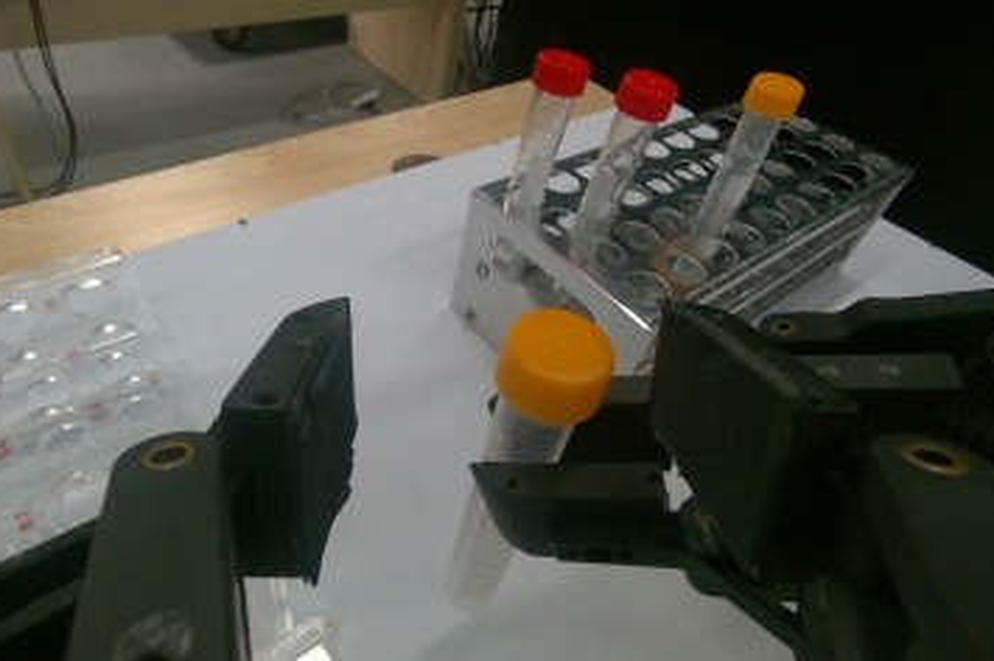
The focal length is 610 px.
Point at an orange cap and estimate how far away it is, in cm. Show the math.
Location: (555, 368)
Edges: (502, 349), (608, 384)
Apparent size = √((608 − 502)² + (384 − 349)²) = 112 px
True size ≈ 2.1 cm
Distance = focal length × true size / apparent size = 610 × 2.1 / 112 = 11.4 cm
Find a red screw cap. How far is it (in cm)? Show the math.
Location: (558, 65)
Edges: (536, 67), (585, 79)
Apparent size = √((585 − 536)² + (79 − 67)²) = 50 px
True size ≈ 1.9 cm
Distance = focal length × true size / apparent size = 610 × 1.9 / 50 = 23.2 cm
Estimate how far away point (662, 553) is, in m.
0.116
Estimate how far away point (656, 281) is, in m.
0.239
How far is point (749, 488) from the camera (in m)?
0.074
